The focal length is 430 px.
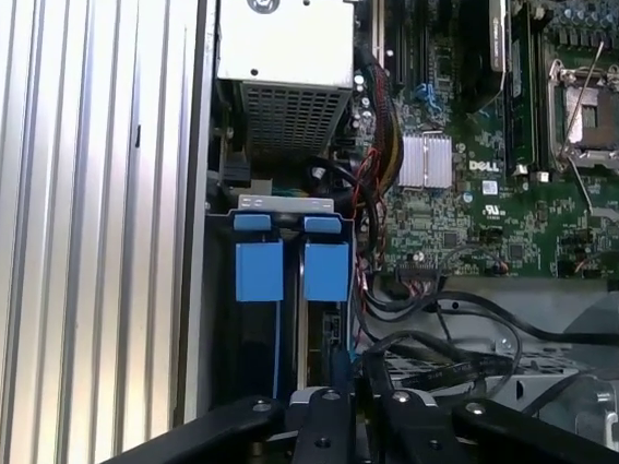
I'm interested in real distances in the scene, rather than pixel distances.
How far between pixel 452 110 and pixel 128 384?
0.337 metres

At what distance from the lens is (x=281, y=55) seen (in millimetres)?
197

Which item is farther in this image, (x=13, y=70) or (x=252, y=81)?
(x=13, y=70)

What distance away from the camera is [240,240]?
198 mm

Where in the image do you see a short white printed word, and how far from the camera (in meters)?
(486,164), 0.356 meters

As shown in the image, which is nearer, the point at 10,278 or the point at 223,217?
the point at 223,217

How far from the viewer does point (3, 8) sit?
347 mm

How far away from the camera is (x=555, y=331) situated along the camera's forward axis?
1.174ft

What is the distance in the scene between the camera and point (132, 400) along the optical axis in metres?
0.327

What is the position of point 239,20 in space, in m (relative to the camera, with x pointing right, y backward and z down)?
(-0.032, -0.197, -0.096)

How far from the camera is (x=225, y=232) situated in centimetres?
20.7

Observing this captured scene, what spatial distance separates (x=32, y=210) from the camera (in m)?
0.333

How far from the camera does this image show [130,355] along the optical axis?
331mm

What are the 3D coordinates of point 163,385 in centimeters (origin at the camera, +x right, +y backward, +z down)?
(-11.2, -33.1, 11.8)

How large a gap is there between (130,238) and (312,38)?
22.1 centimetres

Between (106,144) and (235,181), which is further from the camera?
(106,144)

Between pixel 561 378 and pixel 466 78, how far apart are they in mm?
223

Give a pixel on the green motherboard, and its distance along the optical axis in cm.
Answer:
(464, 222), 34.9 cm

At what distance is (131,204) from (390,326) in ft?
0.741

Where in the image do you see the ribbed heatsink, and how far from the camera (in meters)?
(426,159), 0.345 meters
